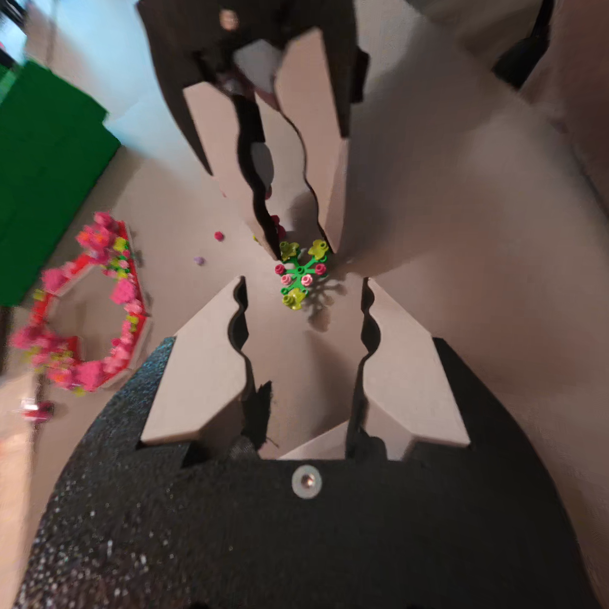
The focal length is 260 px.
* **the spot at pixel (15,104) camera range:** 264 mm.
* **Distance (the spot at pixel (592,40), the spot at pixel (15,104)):** 457 mm.
* **farther object (the spot at pixel (515,69) | the spot at pixel (263,439)):** The spot at pixel (515,69).
* **the spot at pixel (455,76) z distance from camera:** 187 mm.
* **sensor-to-spot at pixel (592,40) distance:** 105 mm.
* **direct distance the spot at pixel (263,439)–the spot at pixel (515,69):** 405 mm.
* **proximity winner the spot at pixel (440,382) vs the spot at pixel (67,396):** The spot at pixel (440,382).
